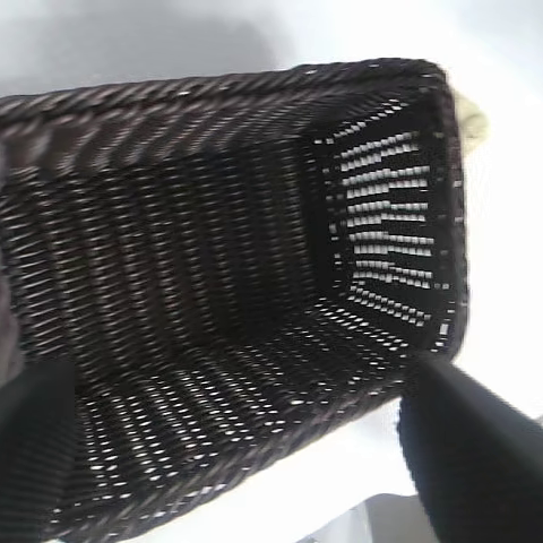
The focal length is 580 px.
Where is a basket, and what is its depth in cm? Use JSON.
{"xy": [233, 246], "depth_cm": 38.7}
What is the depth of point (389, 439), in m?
0.497
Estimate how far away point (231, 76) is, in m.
0.258
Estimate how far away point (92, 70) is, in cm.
34.6
